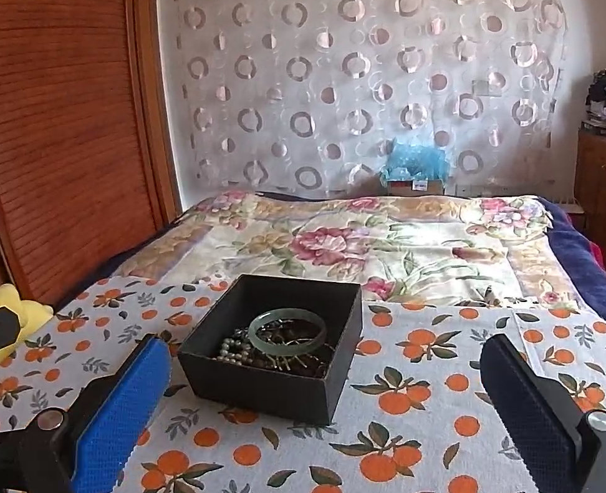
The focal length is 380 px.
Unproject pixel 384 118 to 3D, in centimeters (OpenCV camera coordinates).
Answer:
(44.4, -70.5, 200.3)

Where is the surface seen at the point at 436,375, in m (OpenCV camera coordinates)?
(0.115, 0.115, 0.310)

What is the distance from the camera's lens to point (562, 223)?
114.2cm

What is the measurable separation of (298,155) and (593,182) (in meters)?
1.677

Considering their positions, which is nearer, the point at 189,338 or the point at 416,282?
the point at 189,338

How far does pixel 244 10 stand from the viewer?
1.890 metres

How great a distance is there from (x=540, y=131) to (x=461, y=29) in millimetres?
709

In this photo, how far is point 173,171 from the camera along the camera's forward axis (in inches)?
92.93

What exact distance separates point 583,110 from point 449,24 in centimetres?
91.0

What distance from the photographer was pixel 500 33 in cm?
159.8

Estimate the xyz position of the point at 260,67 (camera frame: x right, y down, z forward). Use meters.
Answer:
(-0.250, -1.016, 2.015)

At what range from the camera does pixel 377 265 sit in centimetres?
106.0

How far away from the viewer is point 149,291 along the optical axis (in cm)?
49.5

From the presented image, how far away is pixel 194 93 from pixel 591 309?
7.437ft

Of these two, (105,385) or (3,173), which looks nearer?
(105,385)

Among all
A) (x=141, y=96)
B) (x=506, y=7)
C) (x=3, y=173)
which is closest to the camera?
(x=3, y=173)

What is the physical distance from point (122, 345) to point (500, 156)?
2050mm

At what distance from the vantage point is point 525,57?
1607 mm

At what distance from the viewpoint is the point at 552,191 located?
1858 mm

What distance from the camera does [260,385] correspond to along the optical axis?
27.5 centimetres

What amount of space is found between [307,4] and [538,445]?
2.209 metres

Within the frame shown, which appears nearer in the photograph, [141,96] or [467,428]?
[467,428]

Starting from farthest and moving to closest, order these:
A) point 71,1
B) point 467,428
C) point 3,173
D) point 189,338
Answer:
1. point 71,1
2. point 3,173
3. point 189,338
4. point 467,428
